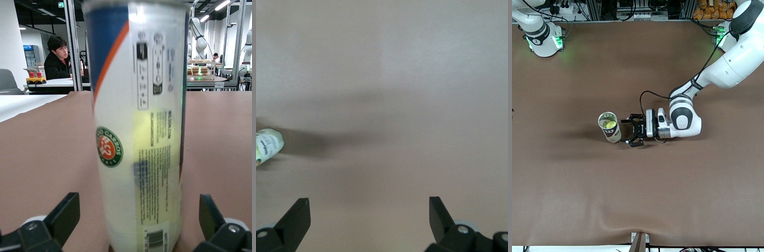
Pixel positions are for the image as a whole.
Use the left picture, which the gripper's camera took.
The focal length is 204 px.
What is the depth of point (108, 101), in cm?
13.2
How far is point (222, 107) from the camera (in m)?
0.793
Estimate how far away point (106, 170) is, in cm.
15.3
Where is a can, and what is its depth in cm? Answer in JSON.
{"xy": [137, 126], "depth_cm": 13.3}
